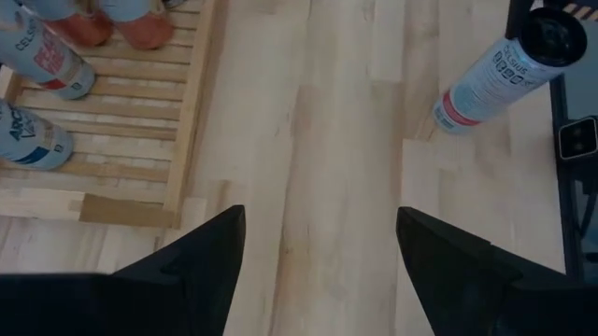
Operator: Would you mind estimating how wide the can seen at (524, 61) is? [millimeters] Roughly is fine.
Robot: 53 millimetres.
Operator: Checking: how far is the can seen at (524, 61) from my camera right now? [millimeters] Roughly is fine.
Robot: 245 millimetres.
